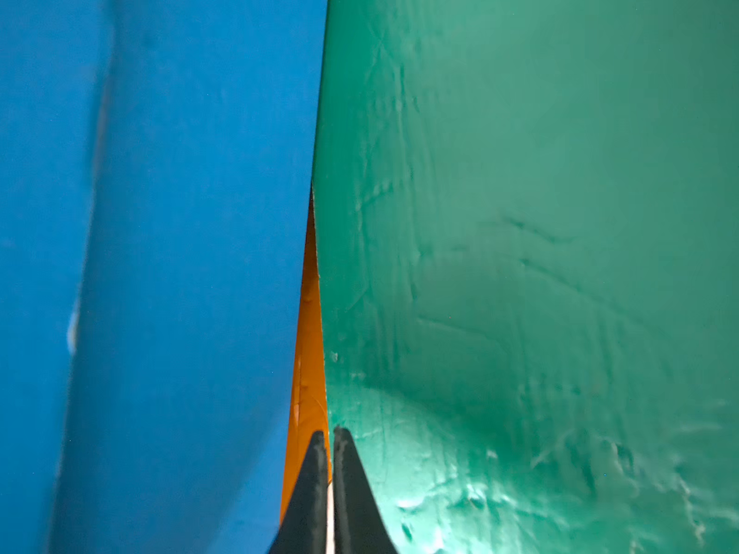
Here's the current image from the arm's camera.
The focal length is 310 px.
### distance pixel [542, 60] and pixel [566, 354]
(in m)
Around 0.083 m, point to point.

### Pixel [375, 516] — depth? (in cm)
Pixel [375, 516] sits about 6.7 cm away.

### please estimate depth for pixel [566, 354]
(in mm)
97 mm, roughly.

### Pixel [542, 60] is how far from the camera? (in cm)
Somewhere near 10.1 cm.

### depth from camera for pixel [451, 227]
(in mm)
Estimated at 110 mm.

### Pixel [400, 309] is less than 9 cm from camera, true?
No.

